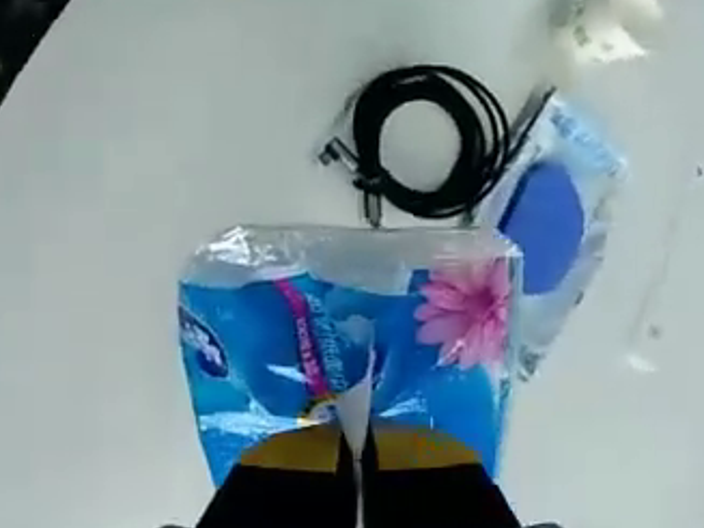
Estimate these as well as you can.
### What's the straight distance from the paper cup at (614, 16) over to point (603, 89)? In meters, please.
0.107

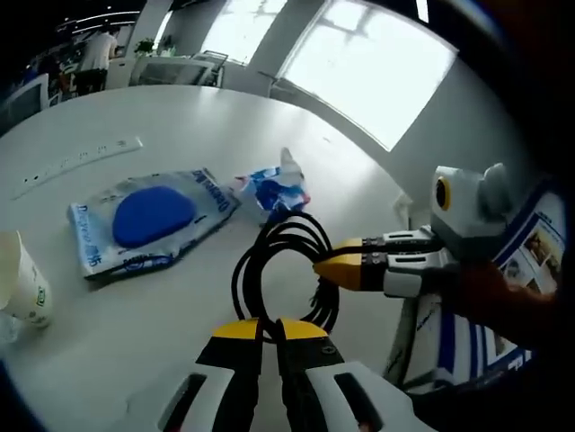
### What's the straight distance from point (239, 294) over to the white counter at (135, 297)? In meters, please.
0.113

